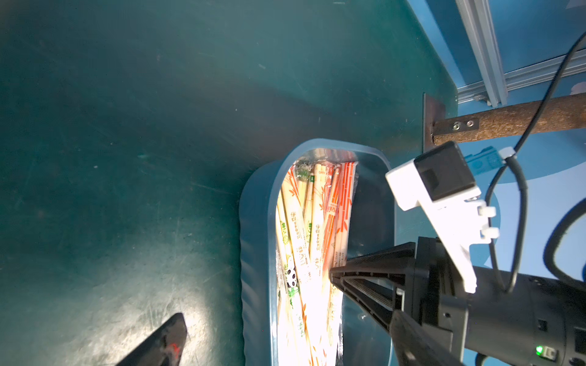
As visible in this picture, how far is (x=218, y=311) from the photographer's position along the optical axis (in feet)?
0.54

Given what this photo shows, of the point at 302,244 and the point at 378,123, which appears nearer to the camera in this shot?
the point at 302,244

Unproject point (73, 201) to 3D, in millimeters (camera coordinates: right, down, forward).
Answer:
(-117, 6, 110)

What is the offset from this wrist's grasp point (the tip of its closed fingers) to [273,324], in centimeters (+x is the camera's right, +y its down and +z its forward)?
(-1.1, 2.8, 3.2)

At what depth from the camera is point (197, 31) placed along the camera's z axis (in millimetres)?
145

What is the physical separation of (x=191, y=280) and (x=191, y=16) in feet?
0.57

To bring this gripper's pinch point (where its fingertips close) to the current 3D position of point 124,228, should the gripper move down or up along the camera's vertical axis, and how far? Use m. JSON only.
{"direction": "up", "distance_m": 0.028}

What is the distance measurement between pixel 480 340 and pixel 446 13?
1.660 feet

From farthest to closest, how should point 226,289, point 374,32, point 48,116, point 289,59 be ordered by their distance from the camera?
point 374,32 → point 289,59 → point 226,289 → point 48,116

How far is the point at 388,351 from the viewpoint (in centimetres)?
21.7

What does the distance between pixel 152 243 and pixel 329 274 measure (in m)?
0.16

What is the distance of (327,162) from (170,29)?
14.8 cm

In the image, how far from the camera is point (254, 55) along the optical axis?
0.568 feet

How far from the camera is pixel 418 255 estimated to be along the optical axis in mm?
163

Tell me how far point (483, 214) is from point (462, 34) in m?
0.48

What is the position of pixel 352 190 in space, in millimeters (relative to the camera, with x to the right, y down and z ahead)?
(65, 1, 212)

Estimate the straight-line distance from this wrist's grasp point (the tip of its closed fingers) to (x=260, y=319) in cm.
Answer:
5.7

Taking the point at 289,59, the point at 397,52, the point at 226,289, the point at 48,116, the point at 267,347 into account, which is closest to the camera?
the point at 48,116

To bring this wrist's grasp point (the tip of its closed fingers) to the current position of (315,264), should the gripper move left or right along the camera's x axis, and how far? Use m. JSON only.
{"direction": "right", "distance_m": 0.025}

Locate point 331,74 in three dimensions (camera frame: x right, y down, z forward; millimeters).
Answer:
(47, -123, 235)

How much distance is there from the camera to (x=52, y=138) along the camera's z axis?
104mm

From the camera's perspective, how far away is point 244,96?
0.17 m

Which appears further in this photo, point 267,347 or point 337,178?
point 337,178

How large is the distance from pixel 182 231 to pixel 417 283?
17.4 centimetres

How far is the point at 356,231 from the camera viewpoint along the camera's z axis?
23.9 cm

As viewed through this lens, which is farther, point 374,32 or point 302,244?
point 374,32

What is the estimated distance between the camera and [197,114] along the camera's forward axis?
147 mm
